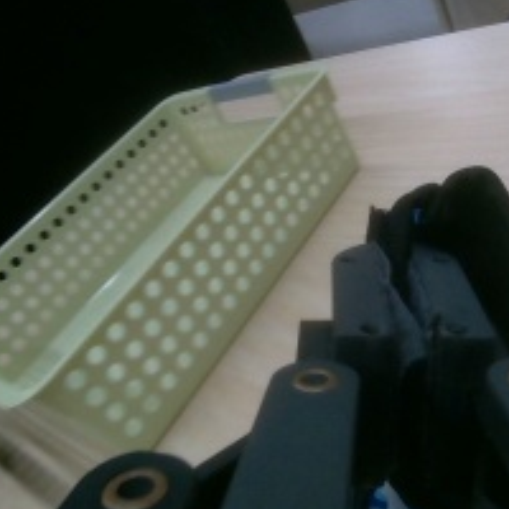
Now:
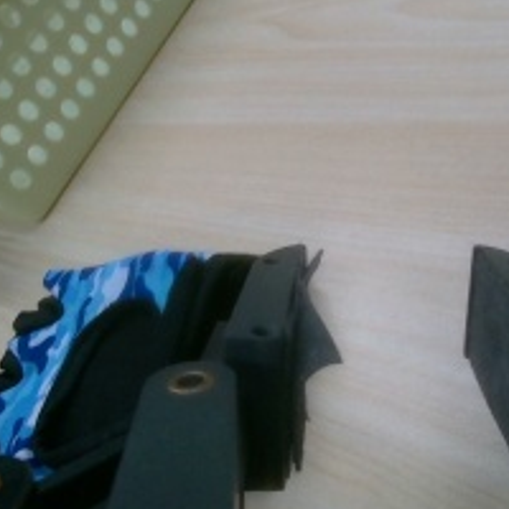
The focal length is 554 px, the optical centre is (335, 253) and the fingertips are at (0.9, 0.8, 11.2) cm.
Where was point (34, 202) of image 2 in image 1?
[139, 445]
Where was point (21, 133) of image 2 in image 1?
[142, 386]
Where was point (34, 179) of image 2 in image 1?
[144, 425]
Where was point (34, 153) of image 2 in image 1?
[149, 403]
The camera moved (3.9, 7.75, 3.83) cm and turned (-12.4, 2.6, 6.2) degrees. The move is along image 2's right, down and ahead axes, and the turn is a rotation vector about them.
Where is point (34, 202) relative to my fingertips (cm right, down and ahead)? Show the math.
Same point in image 1: (139, 445)
Lens distortion: small
With the camera's turn undone = (139, 445) rotated by (12.4, -2.6, -6.2) degrees = (136, 341)
Parallax in y = 341 - 202 = 139 px
Pixels from centre = 341 - 253 = 88 px
Depth = (focal length × move down - pixels from centre × move ahead) / parallax = (554 × 7.75 - 88 × 3.83) / 139 = (4293.5 - 337.04) / 139 = 3956.46 / 139 = 28.5 cm
Right of the camera ≈ -15.7 cm
Down from the camera ≈ -2.7 cm
Offset = (right, down, depth) - fingertips = (-15.7, -2.7, 28.5) - (0.9, 0.8, 11.2) = (-16.6, -3.5, 17.3) cm
Between the fingers? no
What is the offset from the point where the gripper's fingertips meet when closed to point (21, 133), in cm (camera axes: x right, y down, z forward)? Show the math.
Same point in image 1: (142, 386)
Lens distortion: small
With the camera's turn undone = (142, 386) rotated by (12.4, -2.6, -6.2) degrees = (129, 286)
Parallax in y = 286 - 133 = 153 px
Pixels from centre = 286 - 253 = 33 px
Depth = (focal length × move down - pixels from centre × move ahead) / parallax = (554 × 7.75 - 33 × 3.83) / 153 = (4293.5 - 126.39) / 153 = 4167.11 / 153 = 27.2 cm
Right of the camera ≈ -15.6 cm
Down from the camera ≈ -6.0 cm
Offset = (right, down, depth) - fingertips = (-15.6, -6.0, 27.2) - (0.9, 0.8, 11.2) = (-16.5, -6.8, 16.0) cm
Between the fingers? no
